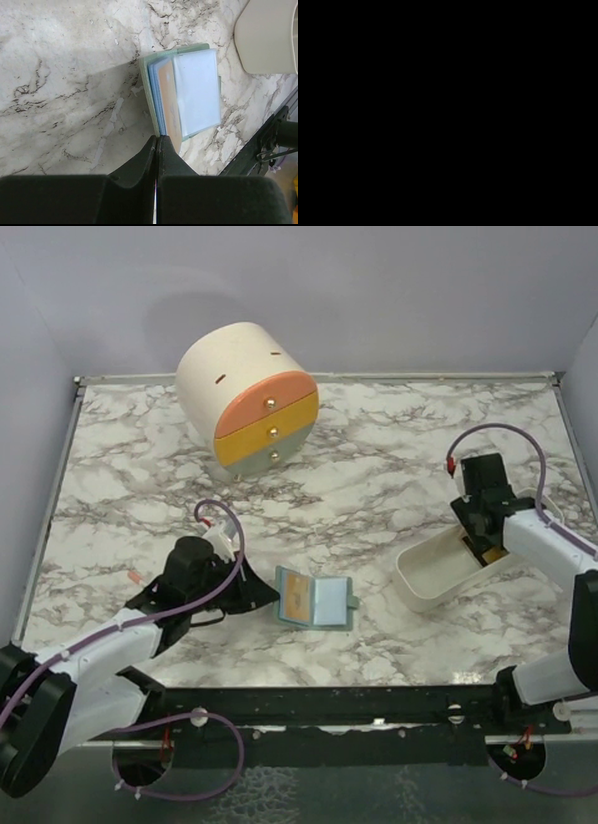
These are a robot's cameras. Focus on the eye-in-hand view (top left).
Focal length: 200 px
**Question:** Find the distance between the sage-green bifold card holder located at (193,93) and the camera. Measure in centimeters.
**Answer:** The camera is 19.3 cm from the sage-green bifold card holder located at (193,93).

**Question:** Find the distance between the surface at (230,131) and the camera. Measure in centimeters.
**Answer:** The camera is 31.8 cm from the surface at (230,131).

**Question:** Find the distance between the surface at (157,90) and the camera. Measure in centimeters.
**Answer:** The camera is 13.9 cm from the surface at (157,90).

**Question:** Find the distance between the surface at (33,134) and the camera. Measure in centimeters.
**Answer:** The camera is 13.7 cm from the surface at (33,134).

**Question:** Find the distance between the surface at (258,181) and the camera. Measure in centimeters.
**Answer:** The camera is 3.2 cm from the surface at (258,181).

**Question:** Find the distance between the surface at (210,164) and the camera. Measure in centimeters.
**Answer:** The camera is 28.8 cm from the surface at (210,164).

